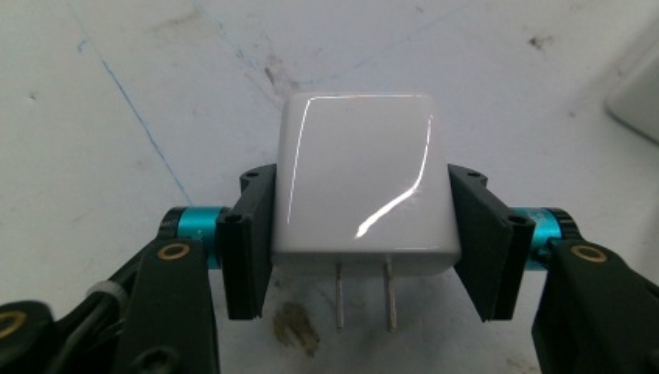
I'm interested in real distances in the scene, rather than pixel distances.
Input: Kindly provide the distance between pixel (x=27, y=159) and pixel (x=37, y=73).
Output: ~49 millimetres
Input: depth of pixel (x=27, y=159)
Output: It's roughly 133 millimetres from the lens.
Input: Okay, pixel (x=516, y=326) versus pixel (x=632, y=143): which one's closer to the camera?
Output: The closer one is pixel (x=516, y=326).
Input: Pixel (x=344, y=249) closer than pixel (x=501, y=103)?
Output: yes
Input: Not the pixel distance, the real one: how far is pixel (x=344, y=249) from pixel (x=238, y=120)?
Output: Best guess: 89 millimetres.
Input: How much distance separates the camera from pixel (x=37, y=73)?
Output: 155 millimetres or so.
